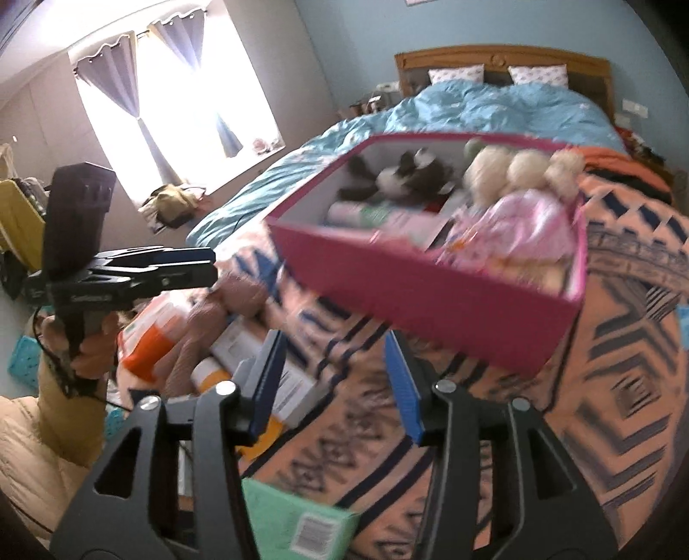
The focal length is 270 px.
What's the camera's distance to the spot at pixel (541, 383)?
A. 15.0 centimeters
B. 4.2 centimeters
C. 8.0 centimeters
A
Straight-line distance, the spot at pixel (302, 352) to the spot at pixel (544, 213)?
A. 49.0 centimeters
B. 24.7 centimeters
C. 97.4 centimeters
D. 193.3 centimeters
B
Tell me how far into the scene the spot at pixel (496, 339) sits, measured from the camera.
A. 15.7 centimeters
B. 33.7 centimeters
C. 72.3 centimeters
A
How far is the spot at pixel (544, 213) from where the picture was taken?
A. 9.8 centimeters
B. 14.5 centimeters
B
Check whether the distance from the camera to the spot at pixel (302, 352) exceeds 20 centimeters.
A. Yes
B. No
A
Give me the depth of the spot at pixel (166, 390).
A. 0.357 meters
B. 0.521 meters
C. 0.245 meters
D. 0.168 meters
C
